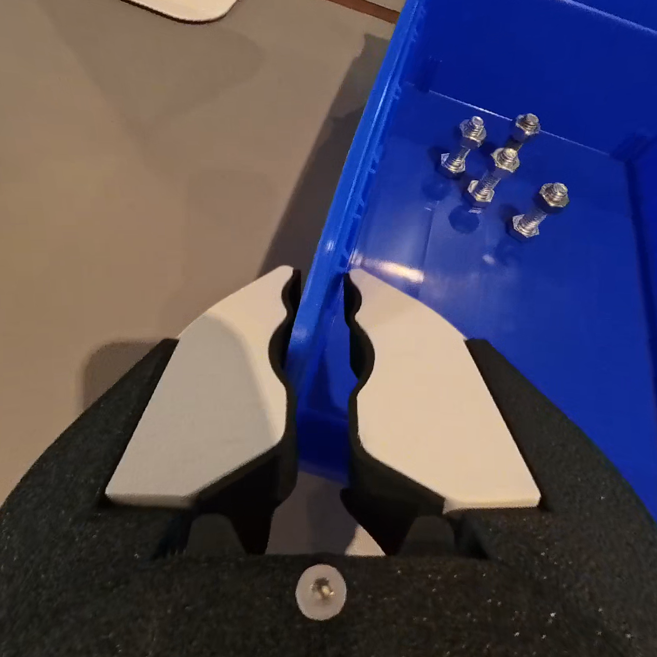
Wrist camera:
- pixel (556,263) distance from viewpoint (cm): 25.3
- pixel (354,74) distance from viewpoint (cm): 29.5
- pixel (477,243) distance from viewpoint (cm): 24.8
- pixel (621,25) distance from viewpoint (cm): 24.0
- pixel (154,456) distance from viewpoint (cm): 6.9
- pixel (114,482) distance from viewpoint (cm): 6.5
